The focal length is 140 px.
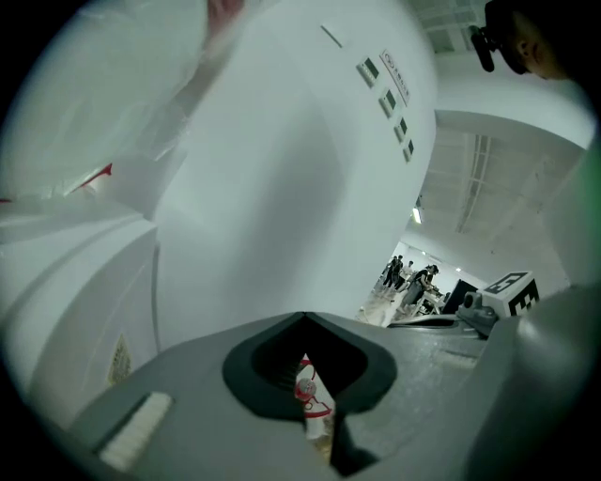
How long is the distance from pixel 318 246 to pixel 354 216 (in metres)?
0.155

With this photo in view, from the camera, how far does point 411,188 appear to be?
62.7 cm

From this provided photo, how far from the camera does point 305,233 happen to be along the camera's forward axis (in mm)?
345

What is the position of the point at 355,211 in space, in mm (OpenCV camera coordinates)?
(165, -92, 421)

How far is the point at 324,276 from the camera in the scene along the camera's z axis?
0.457 m

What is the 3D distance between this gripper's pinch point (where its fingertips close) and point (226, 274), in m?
0.230

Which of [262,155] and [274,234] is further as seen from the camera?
[274,234]

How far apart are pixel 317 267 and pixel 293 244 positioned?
0.127m

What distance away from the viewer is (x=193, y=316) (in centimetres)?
25.3

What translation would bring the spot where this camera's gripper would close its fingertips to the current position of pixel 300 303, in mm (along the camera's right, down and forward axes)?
(-16, 152, 332)

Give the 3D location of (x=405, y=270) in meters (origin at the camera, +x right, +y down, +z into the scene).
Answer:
(3.402, 0.952, 4.046)

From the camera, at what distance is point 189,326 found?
253mm

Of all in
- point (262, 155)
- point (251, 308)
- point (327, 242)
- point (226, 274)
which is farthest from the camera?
point (327, 242)

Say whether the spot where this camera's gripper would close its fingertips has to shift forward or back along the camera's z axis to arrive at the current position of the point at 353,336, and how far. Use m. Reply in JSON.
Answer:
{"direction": "back", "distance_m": 0.046}

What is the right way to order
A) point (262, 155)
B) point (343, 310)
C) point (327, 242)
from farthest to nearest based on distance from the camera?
point (343, 310), point (327, 242), point (262, 155)

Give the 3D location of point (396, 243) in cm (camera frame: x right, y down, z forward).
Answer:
(56.6, 1.4, 75.9)

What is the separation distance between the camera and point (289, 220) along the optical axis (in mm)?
306

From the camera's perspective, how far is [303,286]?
1.369 feet

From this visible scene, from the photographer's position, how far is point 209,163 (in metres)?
0.184

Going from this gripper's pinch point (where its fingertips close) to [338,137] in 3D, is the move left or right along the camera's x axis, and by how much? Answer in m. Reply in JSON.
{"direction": "right", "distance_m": 0.078}

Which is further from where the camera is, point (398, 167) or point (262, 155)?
point (398, 167)

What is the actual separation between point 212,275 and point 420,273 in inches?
171.65

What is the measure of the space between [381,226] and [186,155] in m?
0.654

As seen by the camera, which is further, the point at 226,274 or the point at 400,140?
the point at 400,140

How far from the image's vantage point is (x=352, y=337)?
0.209ft

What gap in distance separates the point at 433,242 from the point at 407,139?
588.9 centimetres

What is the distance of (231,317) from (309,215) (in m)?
0.321
